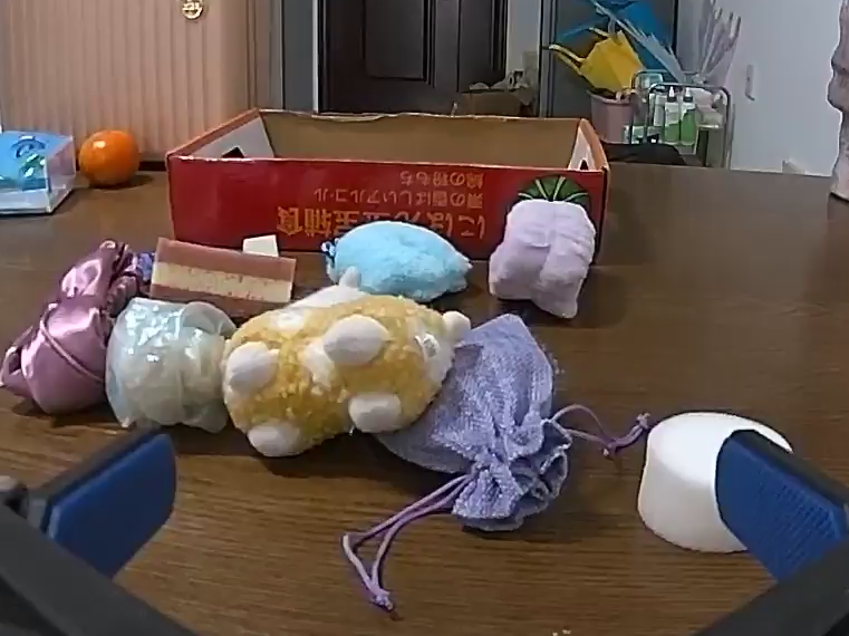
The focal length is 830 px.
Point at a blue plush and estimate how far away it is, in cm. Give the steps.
Pixel: (397, 258)
Edge pixels: (325, 244), (469, 274)
Size in the image = √((469 - 325)² + (274 - 244)²) = 147 px
True size ≈ 9.4 cm
Distance from the camera = focal length × true size / size in the image = 830 × 9.4 / 147 = 53.1 cm
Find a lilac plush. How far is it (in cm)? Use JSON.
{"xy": [546, 254], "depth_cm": 47.9}
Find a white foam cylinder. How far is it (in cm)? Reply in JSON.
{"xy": [687, 490], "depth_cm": 28.3}
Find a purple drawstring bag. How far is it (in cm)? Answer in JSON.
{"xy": [491, 426], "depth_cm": 31.3}
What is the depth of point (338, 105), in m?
5.16
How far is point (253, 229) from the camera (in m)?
0.60
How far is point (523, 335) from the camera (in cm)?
38.4
